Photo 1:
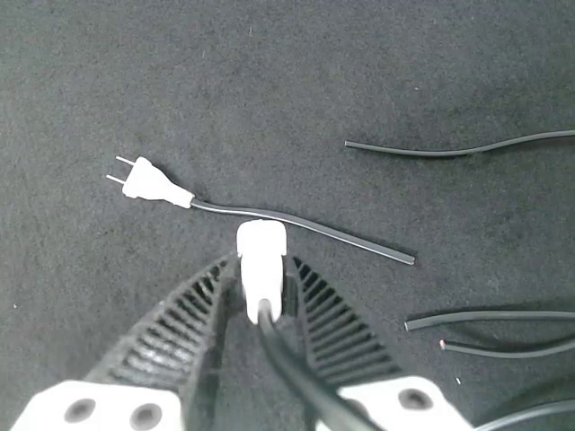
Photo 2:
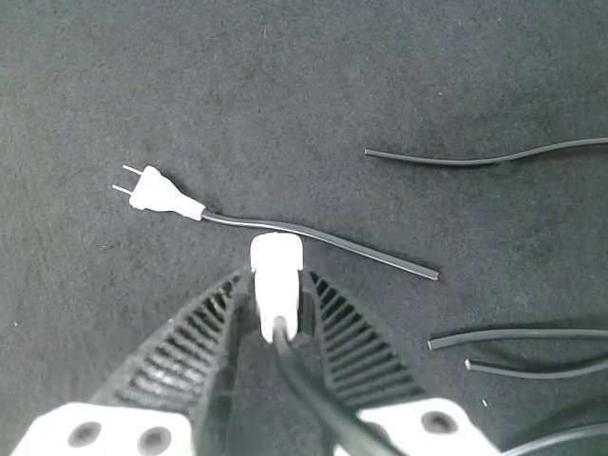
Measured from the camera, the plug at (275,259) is 13 centimeters away.
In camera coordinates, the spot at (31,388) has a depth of 25 centimeters.
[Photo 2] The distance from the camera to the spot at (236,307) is 11 centimeters.
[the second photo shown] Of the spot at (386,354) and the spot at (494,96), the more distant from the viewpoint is the spot at (494,96).
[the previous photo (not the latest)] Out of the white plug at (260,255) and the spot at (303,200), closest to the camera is the white plug at (260,255).
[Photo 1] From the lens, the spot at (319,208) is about 22 centimeters away.
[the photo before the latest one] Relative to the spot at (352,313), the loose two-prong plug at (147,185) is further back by 14 centimeters.
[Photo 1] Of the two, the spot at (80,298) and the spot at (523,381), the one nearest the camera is the spot at (523,381).
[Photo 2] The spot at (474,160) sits 21 centimeters from the camera.
